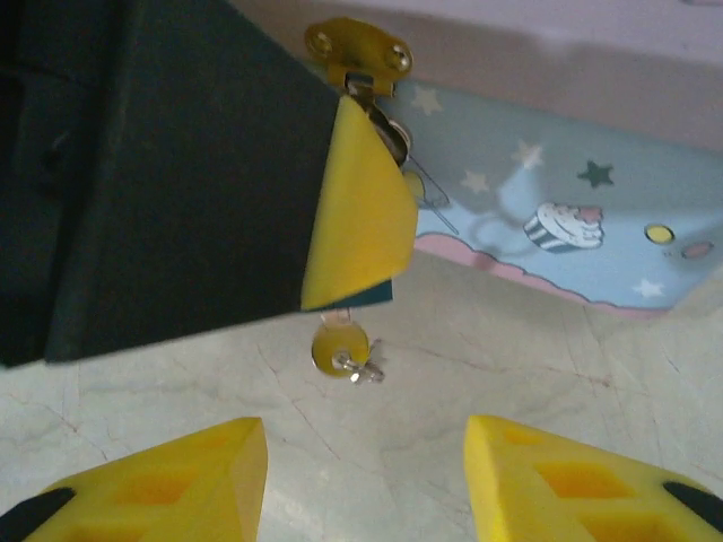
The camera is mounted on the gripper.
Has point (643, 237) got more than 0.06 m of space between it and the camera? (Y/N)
Y
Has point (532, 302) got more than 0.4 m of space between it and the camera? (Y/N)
N
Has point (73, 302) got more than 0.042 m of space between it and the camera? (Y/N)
Y
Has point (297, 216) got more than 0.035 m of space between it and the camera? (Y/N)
Y
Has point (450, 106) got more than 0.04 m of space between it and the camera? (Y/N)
Y
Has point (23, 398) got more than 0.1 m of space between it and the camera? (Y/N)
Y
